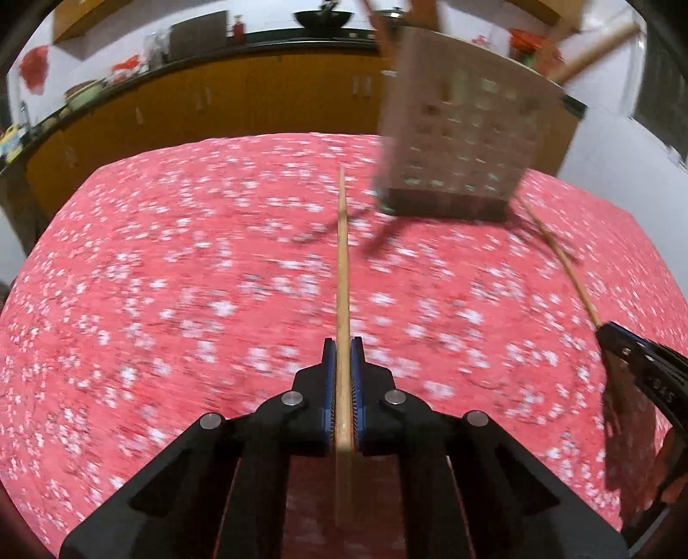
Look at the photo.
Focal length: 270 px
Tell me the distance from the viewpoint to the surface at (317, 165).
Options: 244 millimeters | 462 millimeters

244 millimeters

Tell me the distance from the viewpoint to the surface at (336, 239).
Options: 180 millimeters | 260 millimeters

180 millimeters

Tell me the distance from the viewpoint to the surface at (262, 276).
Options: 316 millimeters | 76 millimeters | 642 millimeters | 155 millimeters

155 millimeters

